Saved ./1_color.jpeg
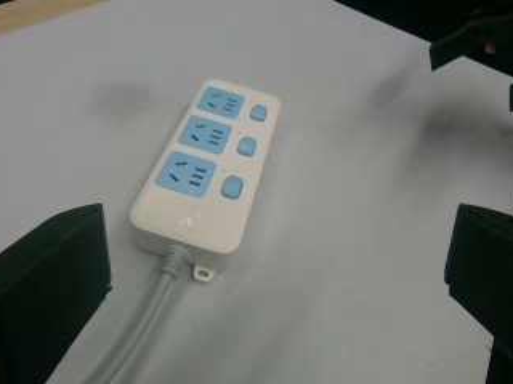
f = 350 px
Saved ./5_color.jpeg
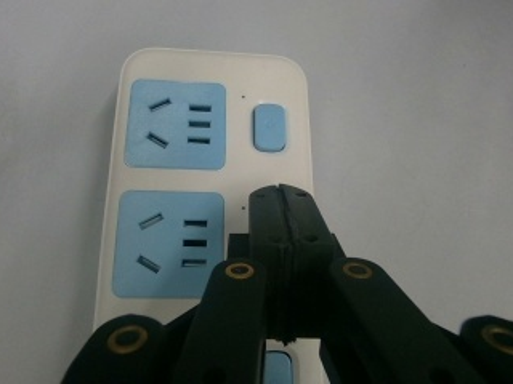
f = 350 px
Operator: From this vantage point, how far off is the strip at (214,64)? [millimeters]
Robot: 134mm
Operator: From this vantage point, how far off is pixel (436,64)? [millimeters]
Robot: 182mm
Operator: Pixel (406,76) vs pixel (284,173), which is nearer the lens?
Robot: pixel (284,173)
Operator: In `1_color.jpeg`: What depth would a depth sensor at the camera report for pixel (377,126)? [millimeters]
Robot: 359mm
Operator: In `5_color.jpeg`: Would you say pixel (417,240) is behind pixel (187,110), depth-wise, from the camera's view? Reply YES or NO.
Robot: YES
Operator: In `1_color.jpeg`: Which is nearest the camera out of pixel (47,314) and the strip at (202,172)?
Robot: pixel (47,314)
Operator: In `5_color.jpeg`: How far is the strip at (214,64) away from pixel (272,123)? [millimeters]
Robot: 33mm
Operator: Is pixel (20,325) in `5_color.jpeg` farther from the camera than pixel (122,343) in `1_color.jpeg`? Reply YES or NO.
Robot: NO
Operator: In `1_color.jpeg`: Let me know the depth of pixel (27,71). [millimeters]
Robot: 320mm
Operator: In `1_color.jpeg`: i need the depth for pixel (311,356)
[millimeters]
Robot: 207mm
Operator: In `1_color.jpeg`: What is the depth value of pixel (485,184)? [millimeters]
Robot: 334mm
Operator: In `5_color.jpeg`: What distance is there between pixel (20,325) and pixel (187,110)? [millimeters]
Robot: 104mm
